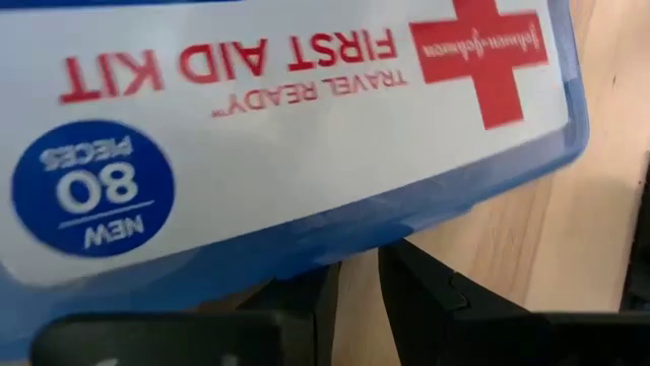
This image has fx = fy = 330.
Prompt: Need the farther of the point at column 539, row 58 and the point at column 131, row 39 from the camera.
Response: point at column 539, row 58

Prompt: Need the farther of the point at column 88, row 94 and the point at column 373, row 154 from the camera.
Response: point at column 373, row 154

Prompt: Need the farther of the point at column 535, row 138 and the point at column 150, row 93 from the camera.
Response: point at column 535, row 138

Prompt: How much distance lies between the point at column 88, row 94 and the point at column 256, row 72, point to point? Report lengths in cm. Digits only.
Response: 3.2

Prompt: Work out how far the point at column 256, row 72 is from the camera's viewpoint. Report lengths in cm. Digits only.
Response: 7.1

Prompt: How far is the point at column 535, row 138 located from the point at column 373, row 154? Report lengths in cm. Digits only.
Response: 5.5

